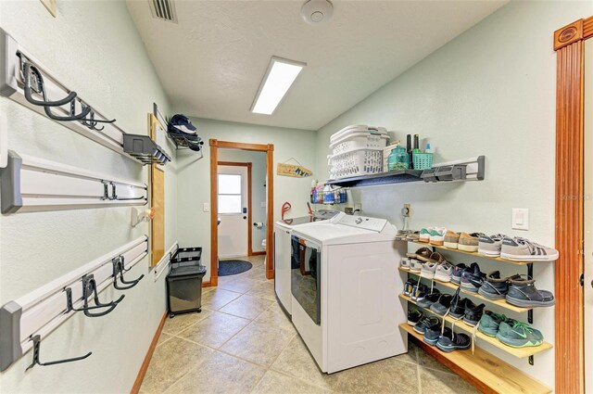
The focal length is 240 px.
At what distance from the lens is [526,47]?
137 centimetres

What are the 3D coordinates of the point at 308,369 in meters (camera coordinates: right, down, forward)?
(0.09, 1.33, 1.81)

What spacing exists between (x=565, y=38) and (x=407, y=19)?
826 mm

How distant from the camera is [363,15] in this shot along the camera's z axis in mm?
1530

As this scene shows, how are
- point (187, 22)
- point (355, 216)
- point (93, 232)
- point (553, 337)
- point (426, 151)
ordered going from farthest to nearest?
point (355, 216) → point (426, 151) → point (187, 22) → point (553, 337) → point (93, 232)

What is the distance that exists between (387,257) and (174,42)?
2.36m

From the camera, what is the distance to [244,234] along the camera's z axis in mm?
5332

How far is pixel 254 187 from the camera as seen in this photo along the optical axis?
534 centimetres

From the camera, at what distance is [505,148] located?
4.80 ft

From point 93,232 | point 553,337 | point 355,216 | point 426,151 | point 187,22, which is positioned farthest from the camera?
point 355,216

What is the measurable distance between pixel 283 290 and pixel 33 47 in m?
2.61

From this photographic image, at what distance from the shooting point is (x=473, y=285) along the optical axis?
1.44 meters

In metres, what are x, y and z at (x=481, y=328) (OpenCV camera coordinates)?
(1.12, 0.80, 1.43)

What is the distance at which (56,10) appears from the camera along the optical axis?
822mm

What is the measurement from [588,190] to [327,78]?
199cm

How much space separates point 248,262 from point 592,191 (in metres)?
4.58

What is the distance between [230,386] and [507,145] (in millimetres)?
2423

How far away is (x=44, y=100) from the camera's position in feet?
2.19

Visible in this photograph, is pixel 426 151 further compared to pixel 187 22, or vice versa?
pixel 426 151

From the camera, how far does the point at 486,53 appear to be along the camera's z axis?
156cm

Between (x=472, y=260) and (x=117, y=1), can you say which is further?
(x=472, y=260)

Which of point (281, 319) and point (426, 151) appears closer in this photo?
point (426, 151)

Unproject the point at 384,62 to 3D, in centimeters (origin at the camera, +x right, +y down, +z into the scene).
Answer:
(77, -118, 206)
